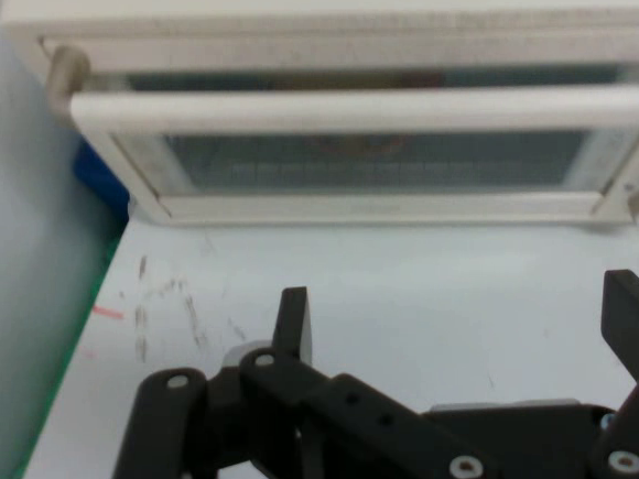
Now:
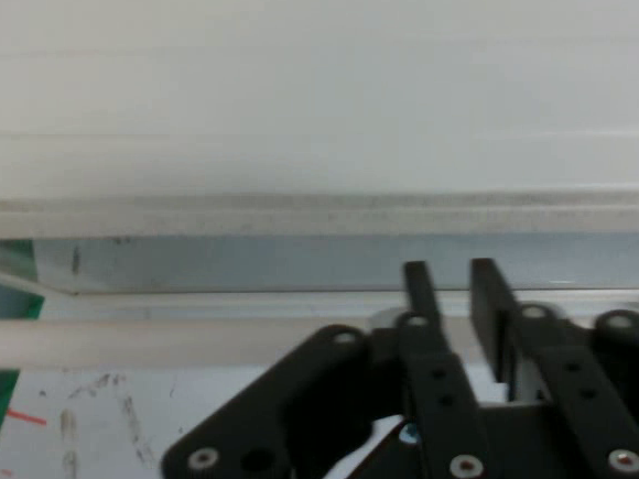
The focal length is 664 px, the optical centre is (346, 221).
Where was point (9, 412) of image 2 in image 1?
[94, 309]
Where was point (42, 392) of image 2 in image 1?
[121, 294]
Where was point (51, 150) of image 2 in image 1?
[181, 5]
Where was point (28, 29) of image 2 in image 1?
out of view
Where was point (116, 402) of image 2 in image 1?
[179, 301]
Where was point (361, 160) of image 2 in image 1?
[370, 5]
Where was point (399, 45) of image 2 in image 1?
out of view
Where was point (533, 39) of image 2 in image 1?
out of view
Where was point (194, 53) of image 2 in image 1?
out of view
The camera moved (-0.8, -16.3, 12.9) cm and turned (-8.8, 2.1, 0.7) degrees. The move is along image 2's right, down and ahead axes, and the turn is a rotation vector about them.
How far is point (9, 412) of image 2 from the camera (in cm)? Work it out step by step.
Same point in image 1: (94, 309)
Lens distortion: small
Corrected for the turn = (94, 309) rotated by (8.8, -2.1, -0.7) degrees = (69, 210)
Shift in y = 210 - 412 = -202 px
Pixels from centre = 210 - 221 = -11 px
Depth = (focal length * move down - pixels from centre * move ahead) / shift = (664 * (-16.3) - (-11) * 12.9) / (-202) = (-10823.2 - (-141.9)) / (-202) = -10681.3 / (-202) = 52.9 cm
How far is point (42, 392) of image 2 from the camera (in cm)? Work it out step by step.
Same point in image 1: (121, 294)
Lens distortion: small
Corrected for the turn = (121, 294) rotated by (8.8, -2.1, -0.7) degrees = (95, 195)
Shift in y = 195 - 392 = -197 px
Pixels from centre = 195 - 221 = -26 px
Depth = (focal length * move down - pixels from centre * move ahead) / shift = (664 * (-16.3) - (-26) * 12.9) / (-197) = (-10823.2 - (-335.4)) / (-197) = -10487.8 / (-197) = 53.2 cm
